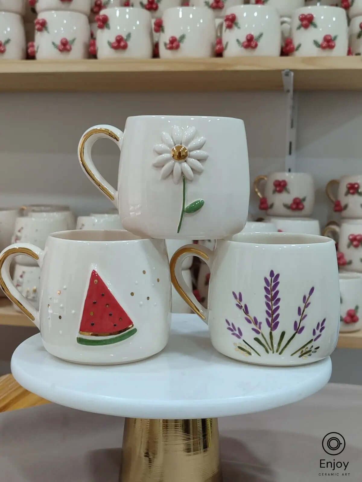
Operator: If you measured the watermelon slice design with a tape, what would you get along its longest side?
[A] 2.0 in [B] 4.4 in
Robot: [A]
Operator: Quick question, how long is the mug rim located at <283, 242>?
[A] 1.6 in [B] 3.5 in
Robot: [B]
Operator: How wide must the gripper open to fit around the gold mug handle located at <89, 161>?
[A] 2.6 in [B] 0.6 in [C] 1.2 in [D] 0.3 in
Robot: [C]
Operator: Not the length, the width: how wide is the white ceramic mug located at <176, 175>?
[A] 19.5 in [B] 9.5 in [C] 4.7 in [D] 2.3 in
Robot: [C]
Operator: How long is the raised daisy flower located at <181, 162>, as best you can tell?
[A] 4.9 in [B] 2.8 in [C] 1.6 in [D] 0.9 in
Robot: [B]
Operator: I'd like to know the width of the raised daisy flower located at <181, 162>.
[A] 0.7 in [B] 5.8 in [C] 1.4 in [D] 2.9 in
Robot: [C]
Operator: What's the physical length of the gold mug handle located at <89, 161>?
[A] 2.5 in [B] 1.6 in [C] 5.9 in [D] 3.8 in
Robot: [A]
